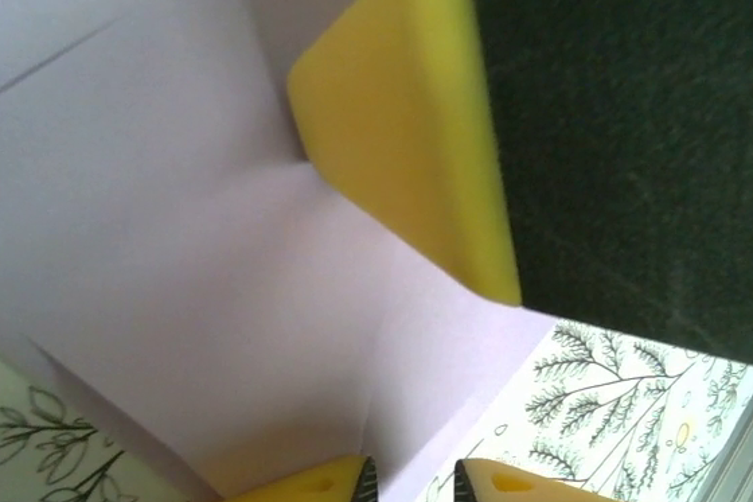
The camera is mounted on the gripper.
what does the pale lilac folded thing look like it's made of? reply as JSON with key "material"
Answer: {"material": "paper or thin card"}
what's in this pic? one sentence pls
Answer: A close-up from a gripper camera of a yellow block-like object with a dark, felt-like face, above a pale lilac folded paper or card surface.
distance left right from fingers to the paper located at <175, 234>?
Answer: The side offset from the fingertips to the paper located at <175, 234> works out to 3.2 cm left.
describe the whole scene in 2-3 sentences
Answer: Two yellow gripper tips poke in at the bottom edge, over a pale, creased paper-like box or tray. A yellow object with a dark fuzzy face fills much of the upper right. Underneath is a white surface printed with dark leafy branches.
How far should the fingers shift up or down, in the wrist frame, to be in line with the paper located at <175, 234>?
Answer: In the wrist view, the vertical jog that puts the tool tip in line with the paper located at <175, 234> is 4.8 cm up.
